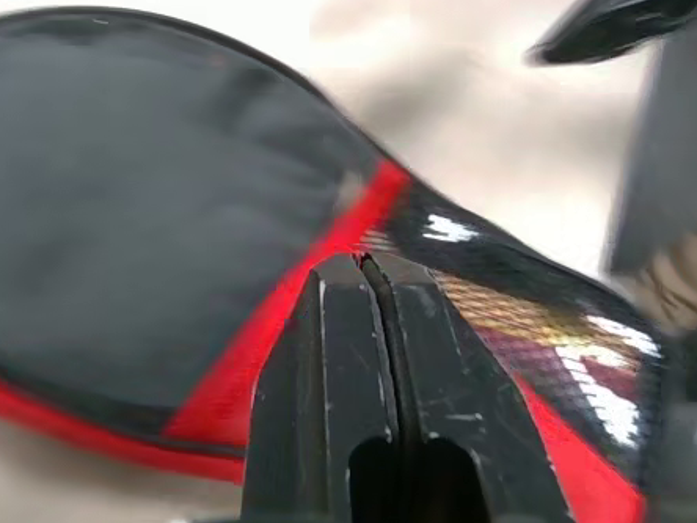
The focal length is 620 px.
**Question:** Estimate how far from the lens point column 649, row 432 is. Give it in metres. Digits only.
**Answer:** 0.170

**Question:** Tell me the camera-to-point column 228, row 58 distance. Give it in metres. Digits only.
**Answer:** 0.249

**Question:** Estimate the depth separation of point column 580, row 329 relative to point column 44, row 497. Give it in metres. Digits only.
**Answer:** 0.041

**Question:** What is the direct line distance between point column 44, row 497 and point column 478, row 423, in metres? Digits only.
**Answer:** 0.131

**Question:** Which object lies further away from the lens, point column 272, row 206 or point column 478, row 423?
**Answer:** point column 272, row 206

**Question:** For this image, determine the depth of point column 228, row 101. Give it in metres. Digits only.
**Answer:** 0.238

